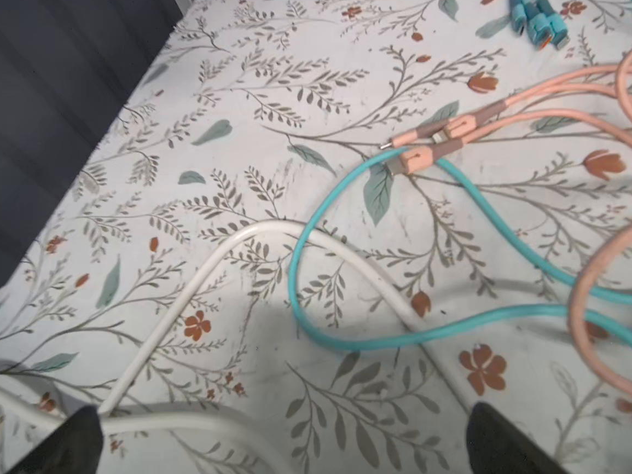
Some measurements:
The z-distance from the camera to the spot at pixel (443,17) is 10in.
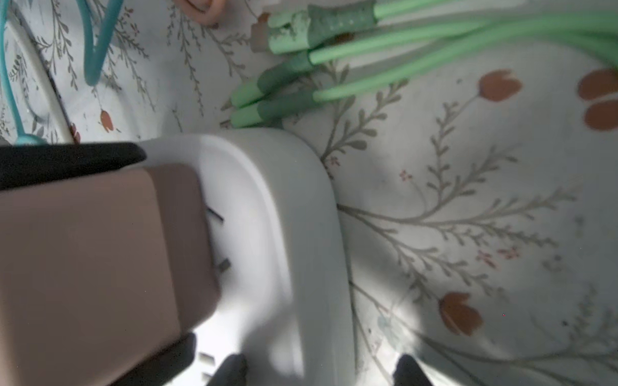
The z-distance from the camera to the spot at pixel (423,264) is 4in.
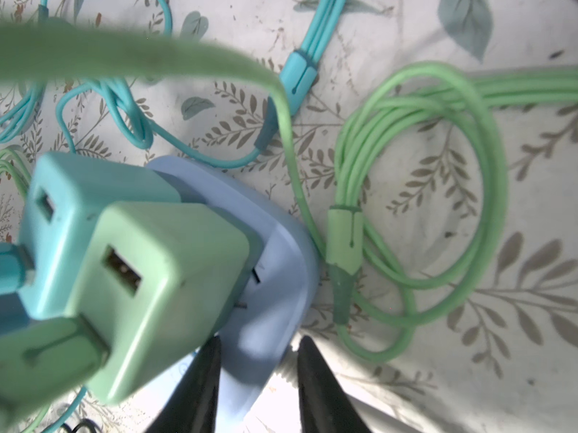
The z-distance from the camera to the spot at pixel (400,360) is 4in.
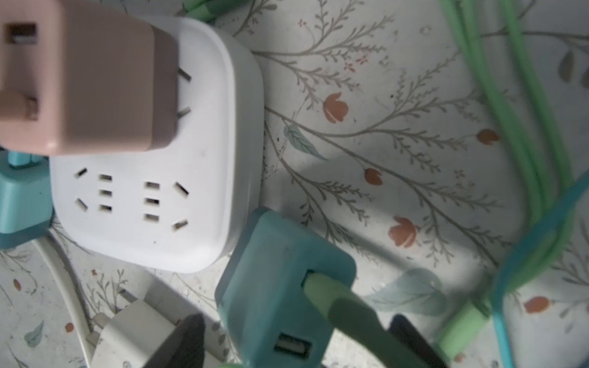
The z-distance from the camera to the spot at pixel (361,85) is 5in.
